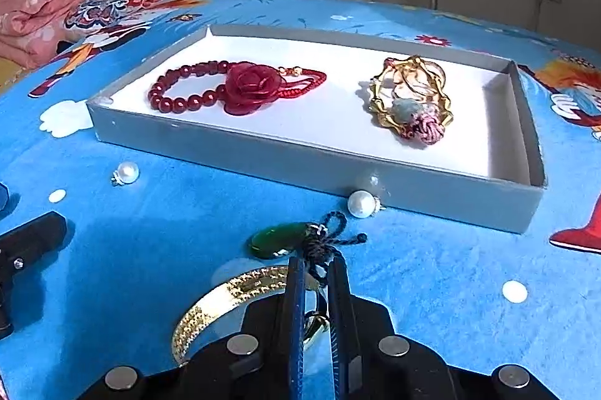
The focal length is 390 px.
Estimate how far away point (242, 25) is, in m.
0.35
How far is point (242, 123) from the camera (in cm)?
26.3
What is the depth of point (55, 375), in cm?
12.2
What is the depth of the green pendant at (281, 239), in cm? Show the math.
Actual span ≈ 2.8 cm
Endpoints: (249, 249), (305, 233)
Span in pixels = √((305 − 249)² + (249 − 233)²) = 58 px
Distance = focal length × actual span ÷ span in pixels = 390 × 2.8 ÷ 58 = 18.8 cm
